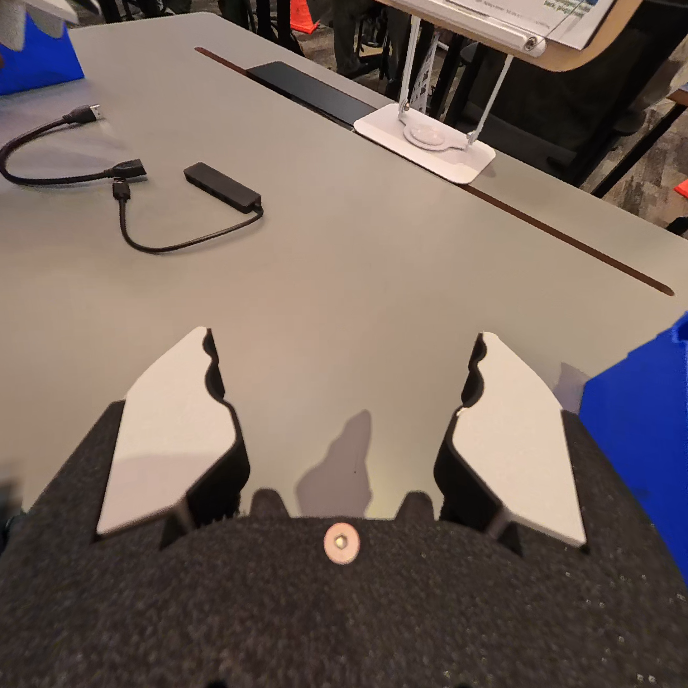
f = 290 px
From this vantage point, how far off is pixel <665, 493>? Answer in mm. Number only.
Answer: 157
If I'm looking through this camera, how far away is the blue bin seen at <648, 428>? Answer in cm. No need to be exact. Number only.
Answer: 19
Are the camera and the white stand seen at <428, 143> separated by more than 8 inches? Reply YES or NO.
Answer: YES.
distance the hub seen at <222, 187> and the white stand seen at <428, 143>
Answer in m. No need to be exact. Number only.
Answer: 0.35
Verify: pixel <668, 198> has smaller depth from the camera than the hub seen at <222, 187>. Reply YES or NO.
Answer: NO.
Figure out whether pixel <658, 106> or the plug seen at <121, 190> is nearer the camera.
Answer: plug seen at <121, 190>
